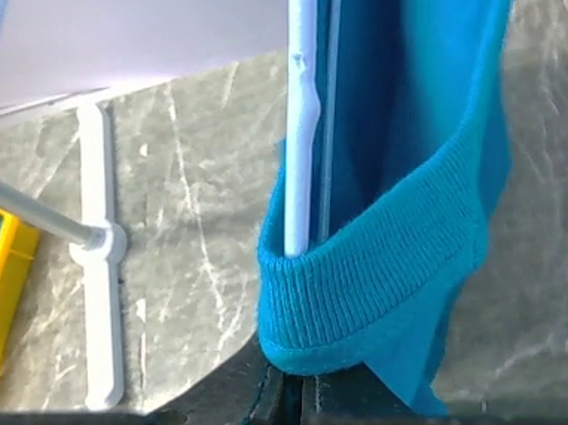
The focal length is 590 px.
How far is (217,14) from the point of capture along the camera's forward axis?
662 mm

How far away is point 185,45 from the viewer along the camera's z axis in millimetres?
708

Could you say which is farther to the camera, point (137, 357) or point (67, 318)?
point (67, 318)

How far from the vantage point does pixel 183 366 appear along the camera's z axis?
1.978 ft

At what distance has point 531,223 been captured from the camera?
0.526 m

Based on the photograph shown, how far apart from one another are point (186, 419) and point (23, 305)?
70.4cm

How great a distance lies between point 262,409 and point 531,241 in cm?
50.0

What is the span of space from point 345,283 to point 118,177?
65.8cm

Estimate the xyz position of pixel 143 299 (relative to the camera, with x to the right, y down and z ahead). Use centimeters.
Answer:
(-15.3, 9.6, 64.7)

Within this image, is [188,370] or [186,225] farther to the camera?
[186,225]

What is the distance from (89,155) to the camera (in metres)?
0.721

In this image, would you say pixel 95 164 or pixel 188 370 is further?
pixel 95 164

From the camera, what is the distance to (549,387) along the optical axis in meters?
0.474

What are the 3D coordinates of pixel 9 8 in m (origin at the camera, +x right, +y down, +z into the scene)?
(-0.295, -0.220, 0.656)

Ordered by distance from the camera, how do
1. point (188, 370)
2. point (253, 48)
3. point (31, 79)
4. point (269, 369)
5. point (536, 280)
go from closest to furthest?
point (269, 369) < point (536, 280) < point (188, 370) < point (253, 48) < point (31, 79)

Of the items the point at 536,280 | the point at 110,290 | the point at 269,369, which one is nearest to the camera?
the point at 269,369

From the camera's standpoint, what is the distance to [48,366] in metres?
0.662

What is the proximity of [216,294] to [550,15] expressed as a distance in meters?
0.452

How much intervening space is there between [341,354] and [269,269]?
0.018 meters

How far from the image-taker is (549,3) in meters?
0.594

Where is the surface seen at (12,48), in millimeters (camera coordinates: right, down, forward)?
(-318, -192, 714)

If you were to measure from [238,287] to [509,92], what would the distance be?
0.340 metres

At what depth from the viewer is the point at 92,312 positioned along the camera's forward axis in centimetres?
64.0
